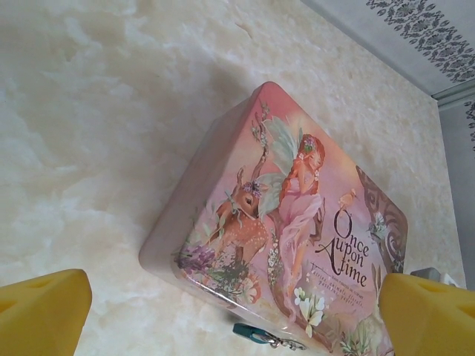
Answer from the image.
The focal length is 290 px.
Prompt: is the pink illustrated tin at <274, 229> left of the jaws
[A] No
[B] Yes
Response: A

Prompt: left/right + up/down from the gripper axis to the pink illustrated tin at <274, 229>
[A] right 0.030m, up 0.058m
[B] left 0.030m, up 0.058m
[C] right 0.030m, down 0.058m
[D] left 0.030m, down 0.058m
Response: C

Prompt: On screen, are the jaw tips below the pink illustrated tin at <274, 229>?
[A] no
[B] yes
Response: B

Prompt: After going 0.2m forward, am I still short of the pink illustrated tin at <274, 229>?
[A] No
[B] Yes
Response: A

